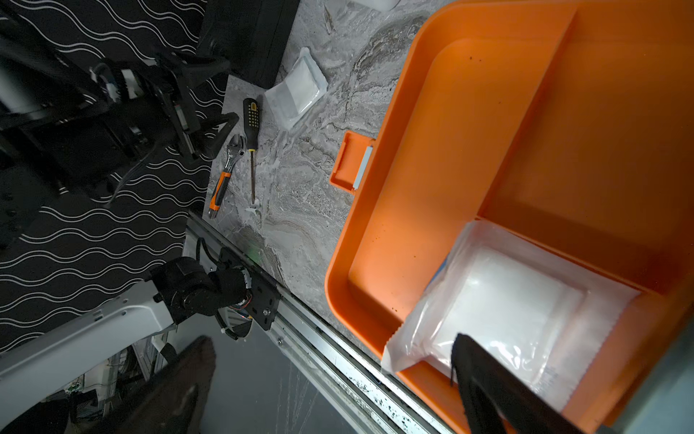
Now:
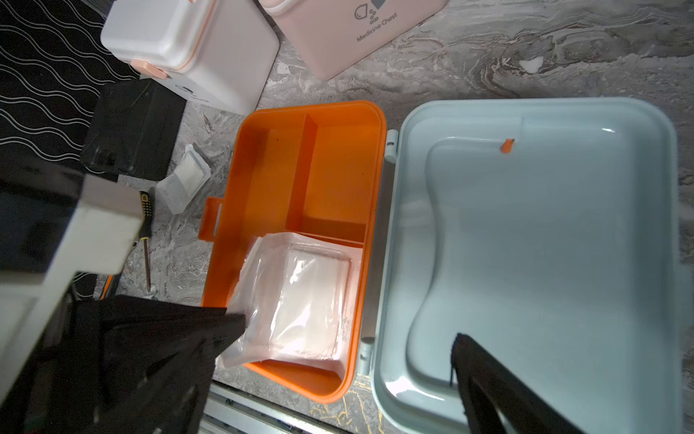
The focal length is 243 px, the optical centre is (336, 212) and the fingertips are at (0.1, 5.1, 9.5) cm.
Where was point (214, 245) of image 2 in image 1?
[350, 196]
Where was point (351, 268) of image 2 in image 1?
[585, 302]
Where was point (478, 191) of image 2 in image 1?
out of view
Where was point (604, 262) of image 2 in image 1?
out of view
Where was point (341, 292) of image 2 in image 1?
[555, 330]
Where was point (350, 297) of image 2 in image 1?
[567, 343]
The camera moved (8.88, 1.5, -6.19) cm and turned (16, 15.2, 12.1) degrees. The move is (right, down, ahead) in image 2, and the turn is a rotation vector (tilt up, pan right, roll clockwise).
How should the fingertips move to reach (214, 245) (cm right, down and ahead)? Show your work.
Match in image 1: (350, 196)
Lens distortion: small
Without the rotation = (350, 196) rotated by (-16, -15.2, -12.1) degrees = (288, 269)
Parallax in x = 288 − 214 = 74 px
Pixels from centre = 288 − 336 = -48 px
Depth = (focal length × move right − pixels from centre × move ahead) / parallax = (243 × 8.88 − (-48) × (-6.19)) / 74 = (2157.84 − 297.12) / 74 = 1860.72 / 74 = 25.1 cm
Right of the camera ≈ -12.6 cm
Down from the camera ≈ 3.2 cm
Offset = (right, down, depth) − fingertips = (-12.6, 3.2, 25.1) − (0.1, 5.1, 9.5) = (-12.7, -1.9, 15.6) cm
Would closing now pinch that exact spot? no
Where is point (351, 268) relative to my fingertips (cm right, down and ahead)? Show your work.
Match in image 1: (585, 302)
Lens distortion: small
Without the rotation = (585, 302) rotated by (-16, -15.2, -12.1) degrees = (514, 314)
Parallax in x = 514 − 351 = 163 px
Pixels from centre = 514 − 336 = 178 px
Depth = (focal length × move right − pixels from centre × move ahead) / parallax = (243 × 8.88 − 178 × (-6.19)) / 163 = (2157.84 − (-1101.82)) / 163 = 3259.66 / 163 = 20.0 cm
Right of the camera ≈ 1.2 cm
Down from the camera ≈ 4.3 cm
Offset = (right, down, depth) − fingertips = (1.2, 4.3, 20.0) − (0.1, 5.1, 9.5) = (1.1, -0.8, 10.5) cm
Would closing now pinch that exact spot? no
